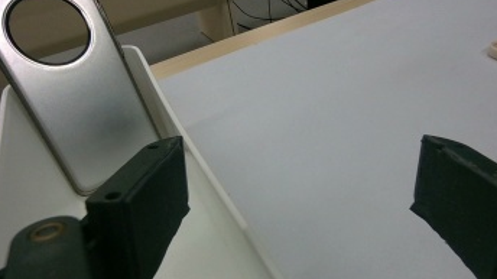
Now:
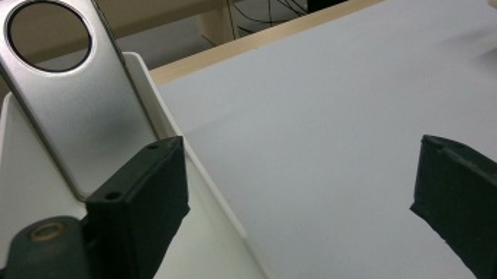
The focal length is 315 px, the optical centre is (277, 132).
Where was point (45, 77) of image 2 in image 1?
[43, 70]
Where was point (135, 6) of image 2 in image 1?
[134, 2]
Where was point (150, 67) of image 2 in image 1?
[150, 62]
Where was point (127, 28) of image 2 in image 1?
[128, 24]
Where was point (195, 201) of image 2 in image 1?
[195, 197]
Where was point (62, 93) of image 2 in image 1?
[61, 86]
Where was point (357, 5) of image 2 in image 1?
[357, 1]
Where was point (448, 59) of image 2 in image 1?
[449, 55]
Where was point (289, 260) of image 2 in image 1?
[289, 255]
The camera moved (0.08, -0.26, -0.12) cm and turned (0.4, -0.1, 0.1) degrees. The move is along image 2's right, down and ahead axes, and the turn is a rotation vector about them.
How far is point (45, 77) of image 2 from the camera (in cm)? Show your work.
Same point in image 1: (43, 70)
Lens distortion: small
Without the rotation = (43, 70) rotated by (-0.4, 0.1, -0.1) degrees = (44, 73)
Shift in y = 73 - 77 = -4 px, too small to triangulate
Depth by eye ≈ 23.4 cm
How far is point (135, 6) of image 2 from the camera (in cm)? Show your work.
Same point in image 1: (134, 2)
Lens distortion: small
Without the rotation = (134, 2) rotated by (-0.4, 0.1, -0.1) degrees = (135, 5)
Shift in y = 5 - 6 = -1 px, too small to triangulate
Depth by eye ≈ 148.6 cm
